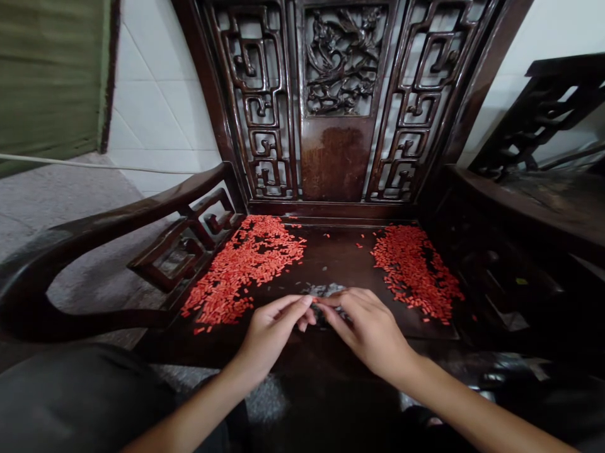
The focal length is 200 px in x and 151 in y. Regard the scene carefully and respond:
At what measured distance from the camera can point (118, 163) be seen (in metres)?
0.67

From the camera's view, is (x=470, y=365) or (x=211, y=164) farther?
(x=211, y=164)

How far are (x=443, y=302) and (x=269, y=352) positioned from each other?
34.3 centimetres

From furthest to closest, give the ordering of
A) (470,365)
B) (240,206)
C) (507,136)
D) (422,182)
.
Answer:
(240,206) → (422,182) → (507,136) → (470,365)

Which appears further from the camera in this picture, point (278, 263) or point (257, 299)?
point (278, 263)

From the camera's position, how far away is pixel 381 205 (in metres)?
0.59

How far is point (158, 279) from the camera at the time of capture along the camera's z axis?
348 mm

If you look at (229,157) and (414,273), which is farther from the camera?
(229,157)

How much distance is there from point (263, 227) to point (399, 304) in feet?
1.43

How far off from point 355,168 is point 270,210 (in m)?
0.32

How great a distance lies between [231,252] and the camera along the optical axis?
1.692 ft

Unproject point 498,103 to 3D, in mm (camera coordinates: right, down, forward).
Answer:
(451, -375, 425)

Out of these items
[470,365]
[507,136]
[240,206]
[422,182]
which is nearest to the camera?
[470,365]

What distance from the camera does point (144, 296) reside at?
80.2 cm

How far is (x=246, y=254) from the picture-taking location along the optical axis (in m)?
0.51

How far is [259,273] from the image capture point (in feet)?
1.52

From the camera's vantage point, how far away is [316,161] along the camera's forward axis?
508 millimetres

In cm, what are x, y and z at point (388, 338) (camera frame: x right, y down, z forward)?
(9.9, 17.0, 22.1)

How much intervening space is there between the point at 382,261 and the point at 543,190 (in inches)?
15.41

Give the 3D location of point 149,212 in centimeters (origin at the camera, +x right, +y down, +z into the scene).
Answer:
(-23.2, -2.8, 31.5)

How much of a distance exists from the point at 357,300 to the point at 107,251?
86.9 centimetres

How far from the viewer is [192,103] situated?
1.642 ft

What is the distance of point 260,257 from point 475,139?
0.71 metres
